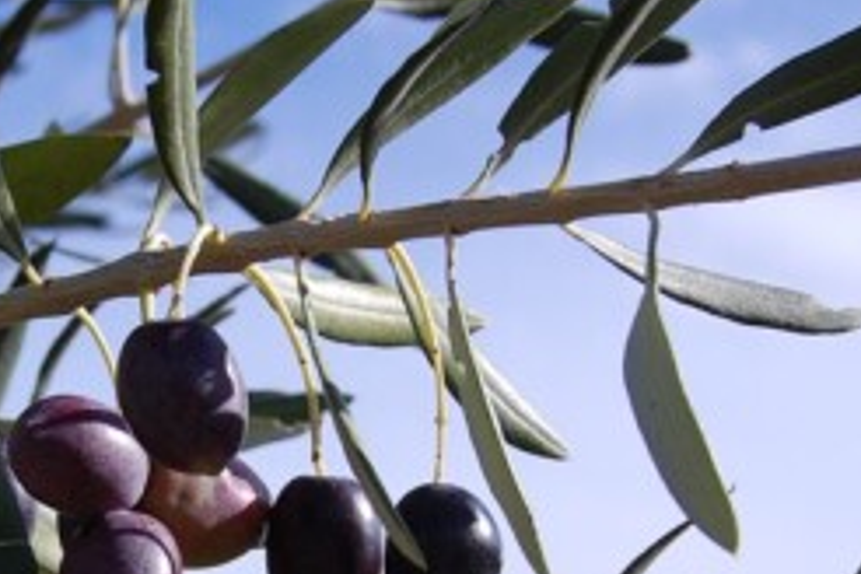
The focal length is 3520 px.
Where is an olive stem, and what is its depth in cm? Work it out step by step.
Location: (299, 358)
Endpoints: (257, 267), (323, 470)
Size in the image = sqrt((323 - 257)**2 + (470 - 267)**2) = 213 px
True size ~ 2.6 cm
Distance = focal length * true size / size in the image = 3520 * 2.6 / 213 = 43.0 cm
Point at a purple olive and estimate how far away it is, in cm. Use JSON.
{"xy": [446, 572], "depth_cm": 41.5}
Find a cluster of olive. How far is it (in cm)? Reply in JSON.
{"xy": [201, 519], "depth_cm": 43.0}
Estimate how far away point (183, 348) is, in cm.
39.9
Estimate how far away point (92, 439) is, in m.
0.404
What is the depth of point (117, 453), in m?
0.405
